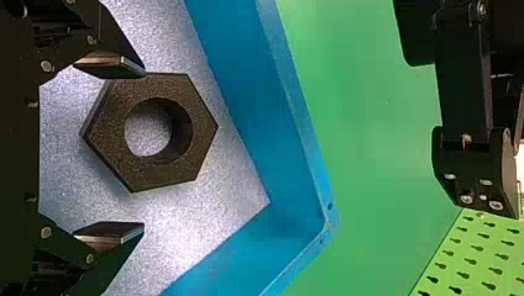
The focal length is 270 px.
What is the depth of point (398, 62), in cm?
49.7
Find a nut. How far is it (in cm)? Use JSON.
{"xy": [202, 126], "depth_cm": 22.5}
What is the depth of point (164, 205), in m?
0.251
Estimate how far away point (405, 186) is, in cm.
57.1
